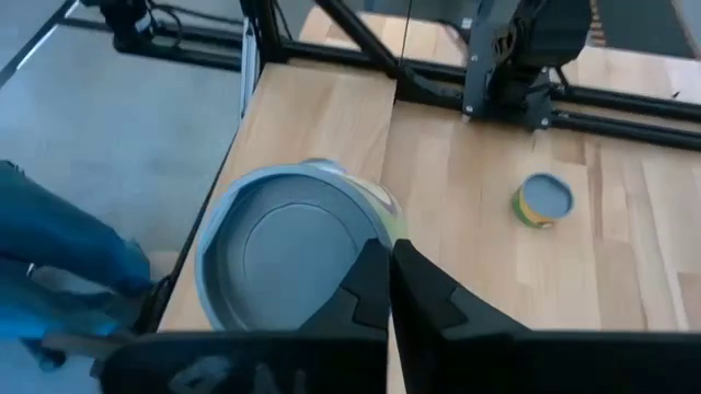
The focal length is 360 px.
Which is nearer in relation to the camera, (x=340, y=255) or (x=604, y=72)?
(x=340, y=255)

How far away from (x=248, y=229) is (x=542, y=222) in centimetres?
42.1

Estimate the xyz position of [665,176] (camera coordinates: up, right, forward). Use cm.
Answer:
(2.3, 43.5, 48.4)

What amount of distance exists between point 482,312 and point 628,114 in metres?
0.62

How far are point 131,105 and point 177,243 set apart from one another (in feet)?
2.50

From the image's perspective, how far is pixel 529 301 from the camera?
410mm

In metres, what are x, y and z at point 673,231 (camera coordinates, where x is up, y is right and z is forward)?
(-0.048, 0.411, 0.447)

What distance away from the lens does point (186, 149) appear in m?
1.54

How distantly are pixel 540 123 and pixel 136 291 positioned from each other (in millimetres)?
1303

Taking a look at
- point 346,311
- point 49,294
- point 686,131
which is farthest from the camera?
point 49,294

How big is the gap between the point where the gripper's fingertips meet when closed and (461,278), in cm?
34.8

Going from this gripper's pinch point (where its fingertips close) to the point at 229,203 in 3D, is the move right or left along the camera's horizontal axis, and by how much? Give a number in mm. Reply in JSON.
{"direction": "left", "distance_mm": 50}

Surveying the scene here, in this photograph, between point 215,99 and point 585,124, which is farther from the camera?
point 215,99

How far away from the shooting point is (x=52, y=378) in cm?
111.9

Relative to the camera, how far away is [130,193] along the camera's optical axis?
143.1 centimetres

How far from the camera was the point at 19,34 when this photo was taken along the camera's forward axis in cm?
179.0

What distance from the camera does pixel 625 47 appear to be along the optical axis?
181.4cm

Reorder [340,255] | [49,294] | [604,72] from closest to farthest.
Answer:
1. [340,255]
2. [604,72]
3. [49,294]

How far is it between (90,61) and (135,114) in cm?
46.4

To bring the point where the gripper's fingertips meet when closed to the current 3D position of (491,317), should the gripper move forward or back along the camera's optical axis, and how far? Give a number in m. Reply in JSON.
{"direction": "back", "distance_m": 0.049}

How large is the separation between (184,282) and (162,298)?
0.03 meters

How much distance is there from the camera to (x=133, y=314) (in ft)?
3.90

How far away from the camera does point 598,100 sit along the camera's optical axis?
524 mm

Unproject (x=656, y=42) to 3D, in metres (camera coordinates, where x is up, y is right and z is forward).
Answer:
(0.788, 1.596, 1.828)

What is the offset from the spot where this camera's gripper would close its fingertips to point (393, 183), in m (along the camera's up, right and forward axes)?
(0.033, 0.049, 0.375)

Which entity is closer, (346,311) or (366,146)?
(346,311)

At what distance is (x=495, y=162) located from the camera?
19.59 inches
